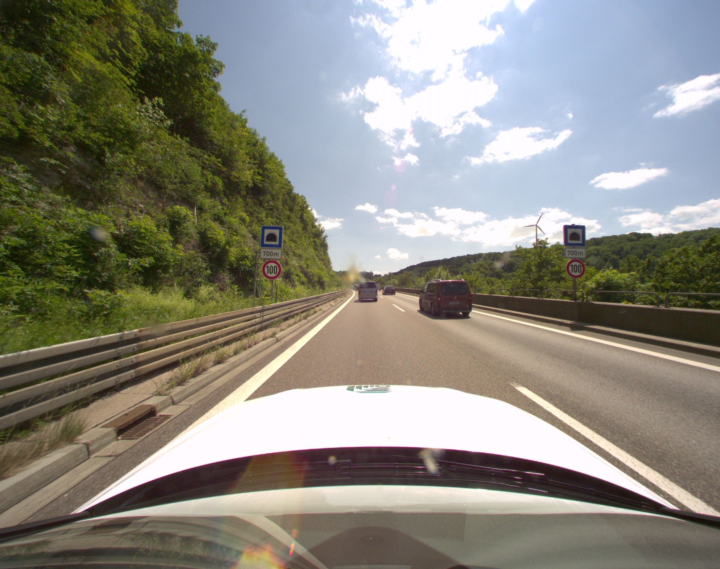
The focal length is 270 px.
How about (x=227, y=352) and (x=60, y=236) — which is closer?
(x=227, y=352)

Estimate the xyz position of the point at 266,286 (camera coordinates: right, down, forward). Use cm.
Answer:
(-567, 20, 1552)

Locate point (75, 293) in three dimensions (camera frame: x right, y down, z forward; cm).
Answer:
(-657, 24, 611)

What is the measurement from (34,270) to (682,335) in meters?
14.4

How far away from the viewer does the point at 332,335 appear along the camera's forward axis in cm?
836

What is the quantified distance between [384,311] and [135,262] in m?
11.4

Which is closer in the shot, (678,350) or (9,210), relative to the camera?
(9,210)

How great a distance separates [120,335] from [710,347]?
10.5m

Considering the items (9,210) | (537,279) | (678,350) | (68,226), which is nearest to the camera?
(9,210)

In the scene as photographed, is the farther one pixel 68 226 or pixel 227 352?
pixel 68 226

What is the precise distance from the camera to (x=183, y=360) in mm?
4268

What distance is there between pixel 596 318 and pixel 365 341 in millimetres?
7942

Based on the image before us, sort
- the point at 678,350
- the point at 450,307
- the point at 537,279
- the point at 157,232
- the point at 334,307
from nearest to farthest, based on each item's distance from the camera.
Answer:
the point at 678,350 → the point at 157,232 → the point at 450,307 → the point at 334,307 → the point at 537,279

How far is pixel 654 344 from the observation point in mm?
6519

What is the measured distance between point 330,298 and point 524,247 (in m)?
17.7

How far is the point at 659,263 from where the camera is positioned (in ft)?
42.0

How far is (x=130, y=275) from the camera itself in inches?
292

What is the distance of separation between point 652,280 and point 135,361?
19.0 metres

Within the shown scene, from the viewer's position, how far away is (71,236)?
6068mm

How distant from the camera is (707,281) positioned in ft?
36.1

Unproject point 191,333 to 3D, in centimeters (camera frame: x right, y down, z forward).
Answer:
(-314, 90, 488)

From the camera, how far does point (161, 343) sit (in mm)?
4169

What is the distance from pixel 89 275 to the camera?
639 centimetres
